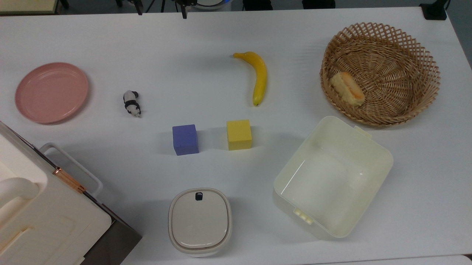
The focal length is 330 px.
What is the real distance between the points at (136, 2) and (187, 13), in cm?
10.0
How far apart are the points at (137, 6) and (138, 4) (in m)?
0.005
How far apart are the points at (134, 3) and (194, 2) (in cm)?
12.6
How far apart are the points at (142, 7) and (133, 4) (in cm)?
2.3
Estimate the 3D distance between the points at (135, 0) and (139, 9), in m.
0.03
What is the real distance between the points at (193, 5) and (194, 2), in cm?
1.0
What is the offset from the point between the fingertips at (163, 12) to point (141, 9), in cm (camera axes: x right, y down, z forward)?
-4.2, -0.3, -0.8
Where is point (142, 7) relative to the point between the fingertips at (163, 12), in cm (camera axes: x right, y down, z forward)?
-4.2, -0.8, -0.6
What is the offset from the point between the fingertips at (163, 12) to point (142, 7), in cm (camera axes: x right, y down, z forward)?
-4.2, -0.9, -0.2
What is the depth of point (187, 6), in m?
0.65
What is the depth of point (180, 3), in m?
0.63
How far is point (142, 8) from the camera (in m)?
0.68
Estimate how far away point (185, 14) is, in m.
0.67
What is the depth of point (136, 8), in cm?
66.2
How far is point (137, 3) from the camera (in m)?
0.65
